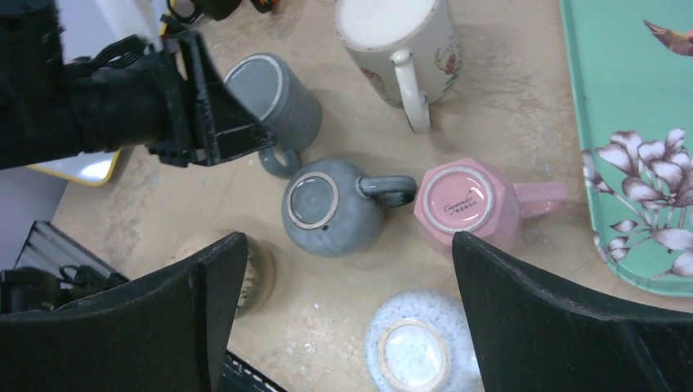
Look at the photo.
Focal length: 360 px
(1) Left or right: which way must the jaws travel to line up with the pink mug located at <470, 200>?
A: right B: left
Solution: A
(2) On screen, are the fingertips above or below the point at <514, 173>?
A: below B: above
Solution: A
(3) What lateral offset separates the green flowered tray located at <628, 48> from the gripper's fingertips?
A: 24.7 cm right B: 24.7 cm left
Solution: A
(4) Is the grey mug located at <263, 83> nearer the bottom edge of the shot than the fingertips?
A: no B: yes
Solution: A
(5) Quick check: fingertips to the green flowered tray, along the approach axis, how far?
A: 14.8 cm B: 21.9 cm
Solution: B
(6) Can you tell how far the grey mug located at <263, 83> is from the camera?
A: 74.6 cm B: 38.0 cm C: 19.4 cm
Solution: B
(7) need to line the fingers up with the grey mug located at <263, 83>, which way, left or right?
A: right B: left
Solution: B
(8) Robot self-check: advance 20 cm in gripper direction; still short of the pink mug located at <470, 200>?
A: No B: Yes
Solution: A
